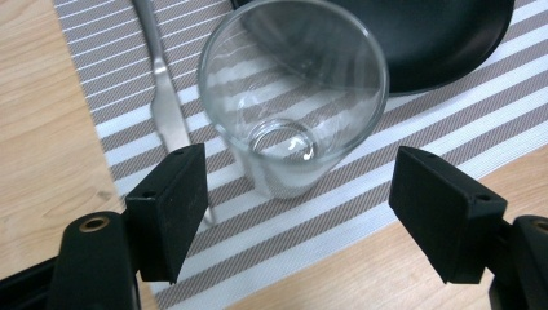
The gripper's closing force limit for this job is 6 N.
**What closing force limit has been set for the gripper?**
The closing force limit is set to 6 N.

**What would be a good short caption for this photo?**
Gripper reaching for a glass

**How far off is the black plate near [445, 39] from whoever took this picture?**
approximately 20.6 centimetres

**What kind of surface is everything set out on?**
A striped placemat on light wood

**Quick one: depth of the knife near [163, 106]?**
approximately 20.2 centimetres

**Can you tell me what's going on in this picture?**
A black two-fingered gripper is held open over a clear drinking glass, which stands on a striped placemat with a knife and a black dish nearby.

